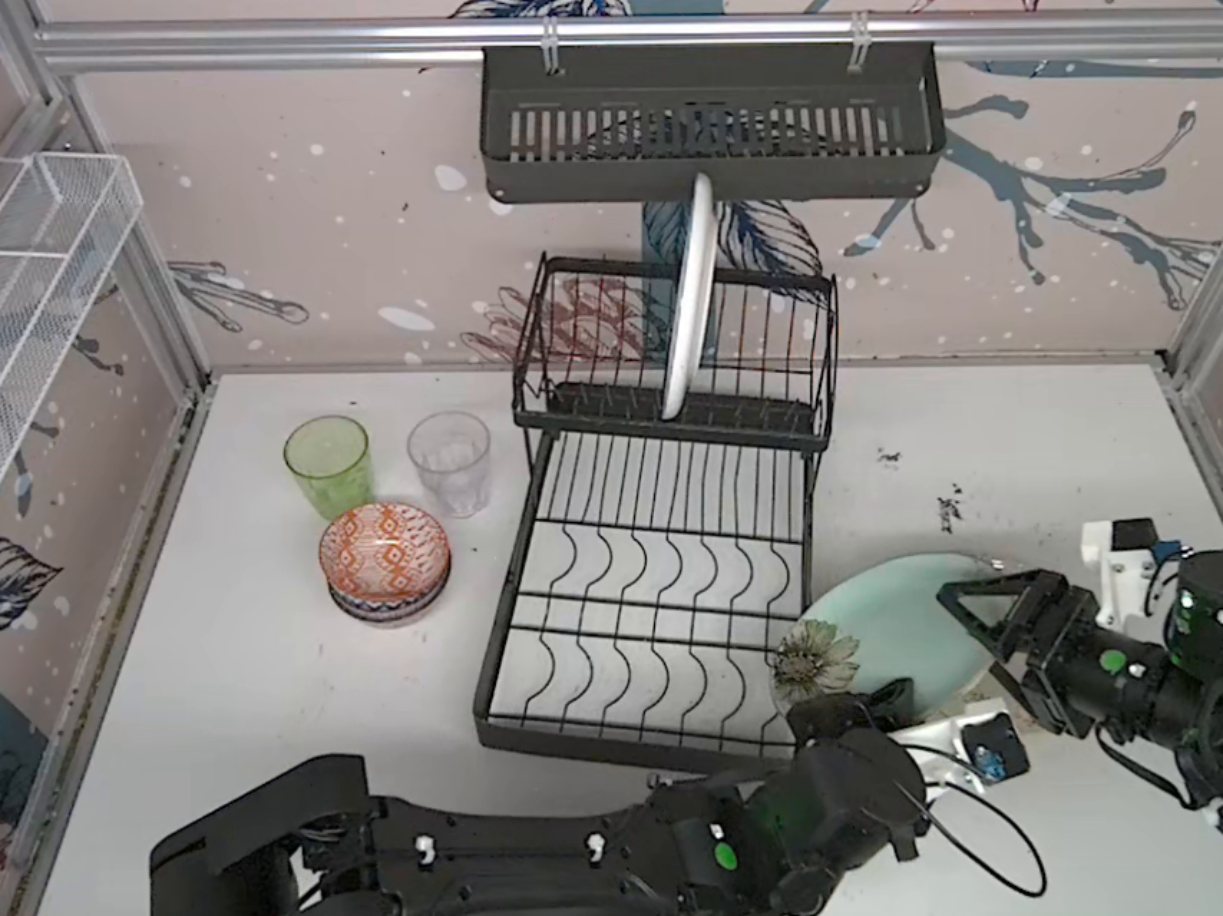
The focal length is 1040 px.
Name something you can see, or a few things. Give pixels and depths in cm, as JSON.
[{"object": "clear drinking glass", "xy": [450, 452], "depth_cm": 112.9}, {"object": "white plate", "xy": [694, 290], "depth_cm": 78.3}, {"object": "horizontal aluminium frame bar", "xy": [482, 45], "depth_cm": 92.7}]
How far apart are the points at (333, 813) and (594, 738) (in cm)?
47.6
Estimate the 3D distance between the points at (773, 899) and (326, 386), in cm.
84.9
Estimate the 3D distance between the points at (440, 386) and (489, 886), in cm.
81.4
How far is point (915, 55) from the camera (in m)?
0.933
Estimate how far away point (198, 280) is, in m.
1.177
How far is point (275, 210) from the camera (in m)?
1.106
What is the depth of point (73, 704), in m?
1.017
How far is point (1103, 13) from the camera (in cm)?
95.0
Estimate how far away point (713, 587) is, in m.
1.016
